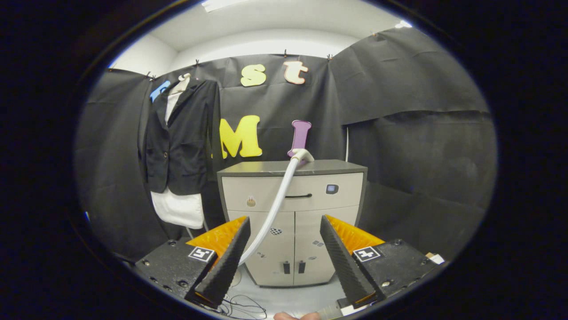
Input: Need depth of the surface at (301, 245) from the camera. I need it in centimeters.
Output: 47.3cm
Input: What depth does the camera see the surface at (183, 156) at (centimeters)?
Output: 47.0cm
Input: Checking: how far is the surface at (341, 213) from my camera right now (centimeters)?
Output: 47.3cm
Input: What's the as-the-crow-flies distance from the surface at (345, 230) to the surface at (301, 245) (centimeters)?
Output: 47.8cm
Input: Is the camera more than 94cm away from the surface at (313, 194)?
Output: Nope
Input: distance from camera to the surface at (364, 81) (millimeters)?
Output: 644mm
